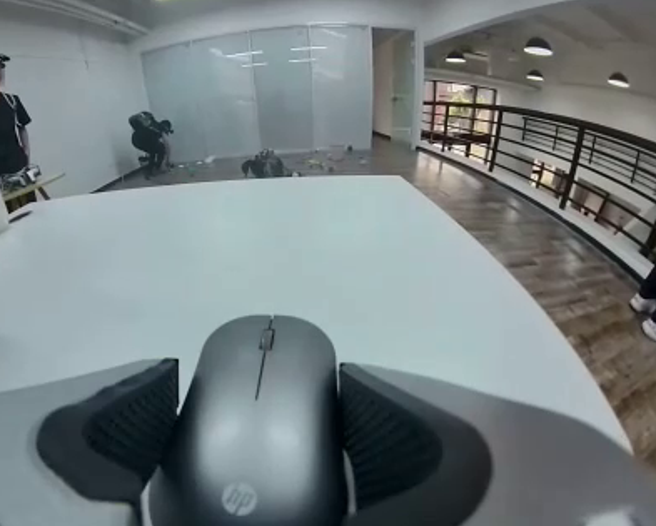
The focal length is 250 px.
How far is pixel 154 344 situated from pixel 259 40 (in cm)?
502.9

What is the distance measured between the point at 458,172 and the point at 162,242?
3927mm

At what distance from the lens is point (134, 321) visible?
132 mm

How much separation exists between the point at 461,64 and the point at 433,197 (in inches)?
184.99

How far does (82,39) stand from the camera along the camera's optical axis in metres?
1.673

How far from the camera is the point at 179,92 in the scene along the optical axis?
343.9 centimetres

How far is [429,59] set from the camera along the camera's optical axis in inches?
182.15

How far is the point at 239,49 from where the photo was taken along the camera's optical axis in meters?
3.310

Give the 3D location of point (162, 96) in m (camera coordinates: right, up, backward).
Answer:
(-2.822, 3.093, -3.380)

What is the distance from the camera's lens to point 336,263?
0.210 meters

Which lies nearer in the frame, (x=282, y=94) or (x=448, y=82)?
(x=282, y=94)

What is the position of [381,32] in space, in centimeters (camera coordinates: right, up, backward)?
(125.1, 415.6, -379.3)

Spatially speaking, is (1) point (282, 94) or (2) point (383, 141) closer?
(1) point (282, 94)

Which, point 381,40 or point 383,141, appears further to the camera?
point 383,141

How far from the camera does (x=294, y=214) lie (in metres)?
0.286

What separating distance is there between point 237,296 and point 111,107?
4730mm

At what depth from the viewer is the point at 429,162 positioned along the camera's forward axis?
3.808 m

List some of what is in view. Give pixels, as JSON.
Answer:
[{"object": "mouse", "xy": [256, 456]}]
